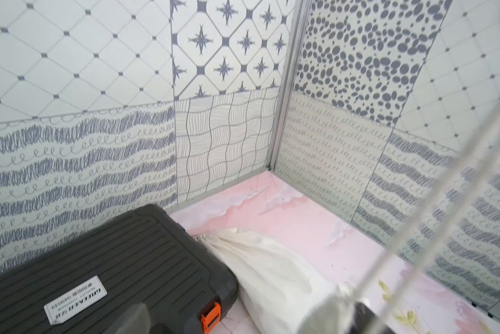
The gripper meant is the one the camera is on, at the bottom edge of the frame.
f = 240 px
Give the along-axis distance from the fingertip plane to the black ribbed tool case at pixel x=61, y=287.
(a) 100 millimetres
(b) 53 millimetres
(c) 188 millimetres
(c)
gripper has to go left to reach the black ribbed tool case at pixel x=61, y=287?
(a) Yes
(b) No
(a)
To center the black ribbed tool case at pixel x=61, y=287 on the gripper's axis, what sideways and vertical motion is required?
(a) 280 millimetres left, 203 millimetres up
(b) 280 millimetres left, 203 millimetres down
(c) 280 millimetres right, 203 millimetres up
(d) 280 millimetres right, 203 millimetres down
(b)
